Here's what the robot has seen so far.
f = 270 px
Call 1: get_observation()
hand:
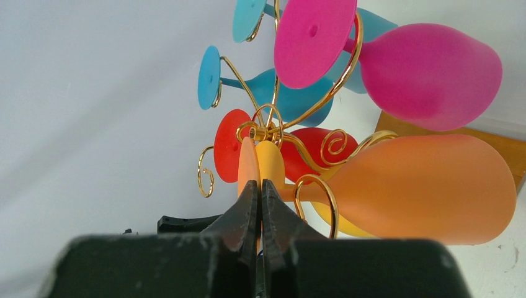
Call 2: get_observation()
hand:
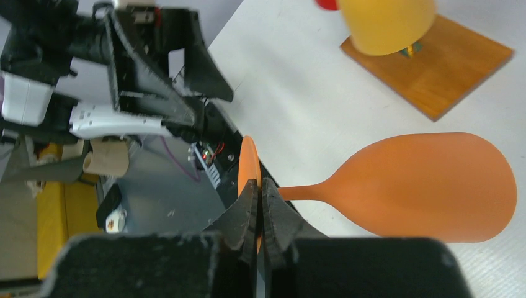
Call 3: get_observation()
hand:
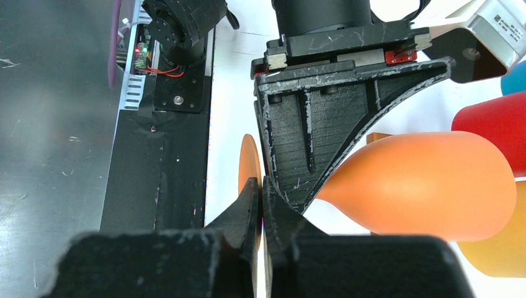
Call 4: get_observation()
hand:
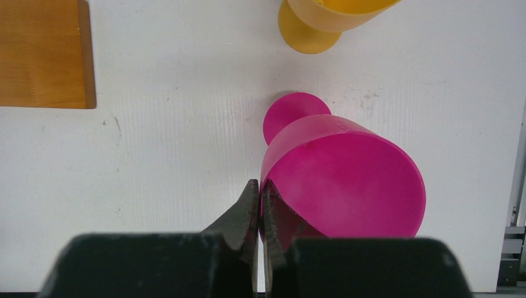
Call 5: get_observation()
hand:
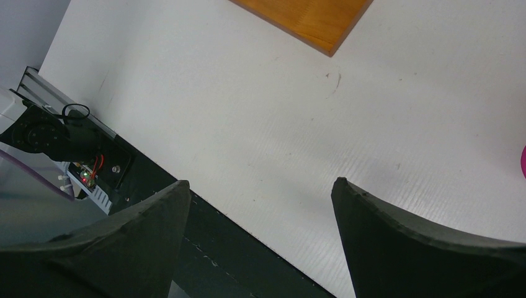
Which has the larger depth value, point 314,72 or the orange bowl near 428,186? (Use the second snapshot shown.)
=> point 314,72
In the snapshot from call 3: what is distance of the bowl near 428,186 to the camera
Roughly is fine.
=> around 5 inches
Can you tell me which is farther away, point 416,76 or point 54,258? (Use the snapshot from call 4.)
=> point 54,258
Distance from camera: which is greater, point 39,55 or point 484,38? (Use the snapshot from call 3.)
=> point 39,55
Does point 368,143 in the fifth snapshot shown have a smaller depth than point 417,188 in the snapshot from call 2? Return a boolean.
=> false
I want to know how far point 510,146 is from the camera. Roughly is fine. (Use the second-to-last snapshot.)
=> around 13 inches
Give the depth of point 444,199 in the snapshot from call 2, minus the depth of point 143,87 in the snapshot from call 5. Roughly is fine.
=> -13 inches
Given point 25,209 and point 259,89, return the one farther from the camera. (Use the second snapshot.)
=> point 25,209
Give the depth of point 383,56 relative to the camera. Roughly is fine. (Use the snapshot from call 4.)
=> around 12 inches
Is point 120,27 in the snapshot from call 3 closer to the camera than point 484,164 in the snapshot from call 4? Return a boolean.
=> false
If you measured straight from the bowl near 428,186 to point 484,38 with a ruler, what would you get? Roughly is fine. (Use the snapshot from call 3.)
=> around 4 inches
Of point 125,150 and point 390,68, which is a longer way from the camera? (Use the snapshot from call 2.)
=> point 125,150
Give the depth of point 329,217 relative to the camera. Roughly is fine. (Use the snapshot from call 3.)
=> around 16 inches
